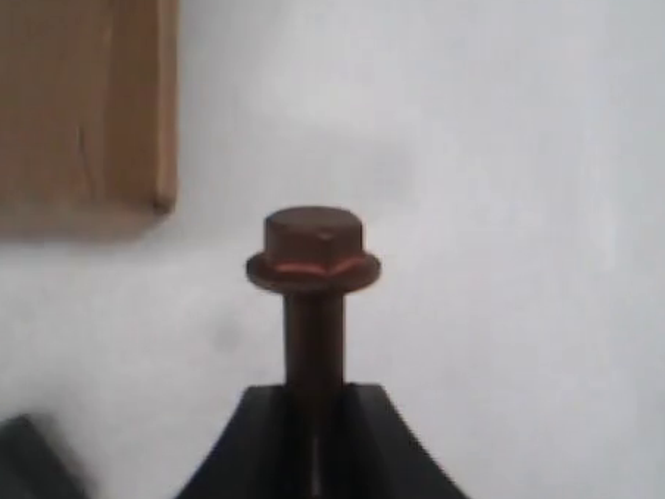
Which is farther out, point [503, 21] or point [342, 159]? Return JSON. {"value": "point [503, 21]"}
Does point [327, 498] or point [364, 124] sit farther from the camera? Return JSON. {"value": "point [364, 124]"}
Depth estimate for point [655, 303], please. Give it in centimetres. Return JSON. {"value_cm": 33.6}
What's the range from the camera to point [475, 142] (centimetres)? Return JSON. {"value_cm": 29.9}
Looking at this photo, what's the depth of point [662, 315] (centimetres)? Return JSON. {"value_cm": 33.7}
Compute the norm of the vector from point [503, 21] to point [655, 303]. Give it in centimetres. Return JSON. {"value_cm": 14.3}
